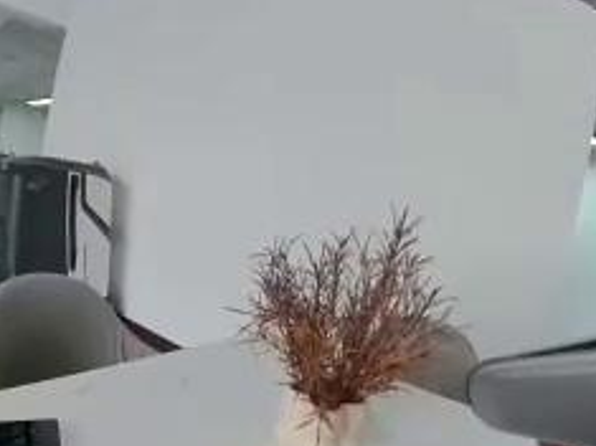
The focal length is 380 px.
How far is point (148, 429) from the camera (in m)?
0.40
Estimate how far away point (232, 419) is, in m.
0.47
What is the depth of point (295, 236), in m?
1.77
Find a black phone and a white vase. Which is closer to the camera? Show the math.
Black phone: at (6, 444), depth ≈ 28.9 cm
White vase: at (323, 439), depth ≈ 39.1 cm
Compare the depths: 28.9 < 39.1
Closer: black phone
